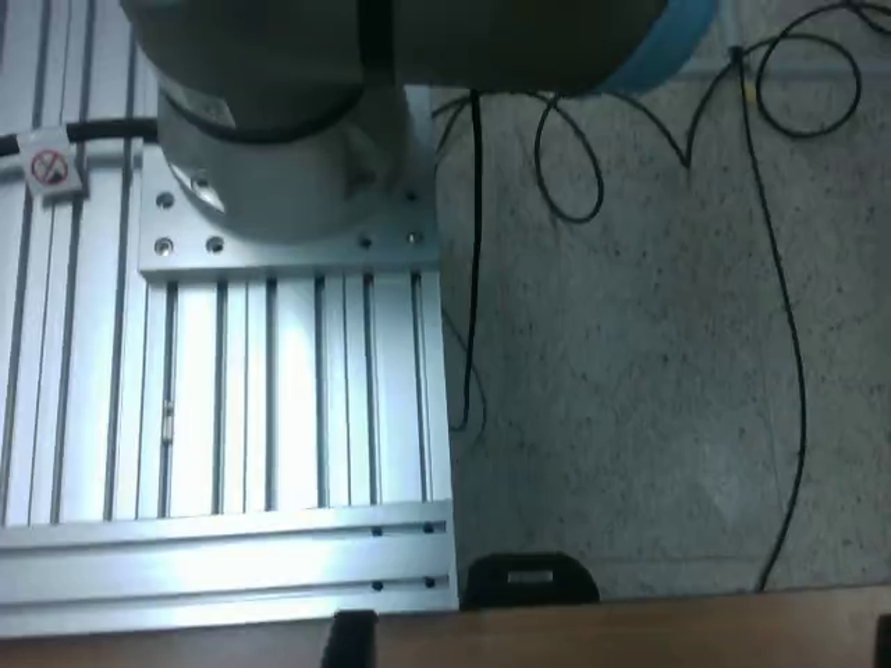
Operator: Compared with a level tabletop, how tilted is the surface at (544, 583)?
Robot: 48 degrees
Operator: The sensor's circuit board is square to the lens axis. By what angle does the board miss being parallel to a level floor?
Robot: 17 degrees
